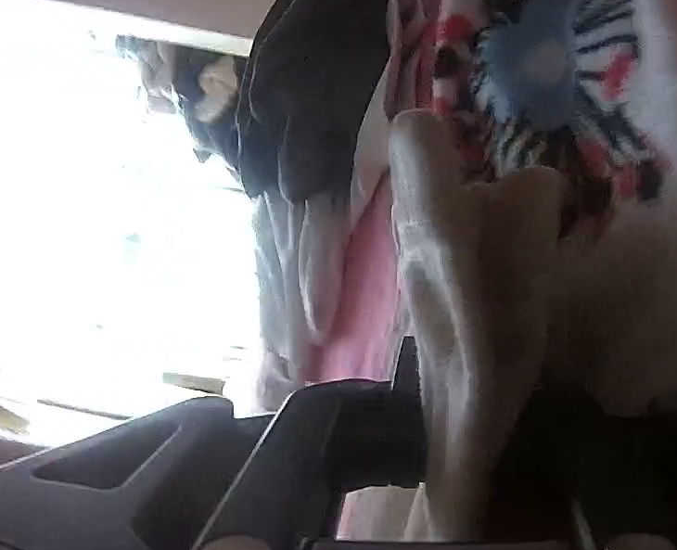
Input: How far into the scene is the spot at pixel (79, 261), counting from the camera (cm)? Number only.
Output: 252.5
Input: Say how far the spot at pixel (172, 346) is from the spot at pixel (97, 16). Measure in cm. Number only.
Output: 130.7
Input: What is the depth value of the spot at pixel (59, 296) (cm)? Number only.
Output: 254.2
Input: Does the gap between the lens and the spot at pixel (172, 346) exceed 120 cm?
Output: Yes.
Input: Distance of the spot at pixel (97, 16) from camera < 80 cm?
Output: No.
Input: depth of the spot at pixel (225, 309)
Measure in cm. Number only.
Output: 260.5
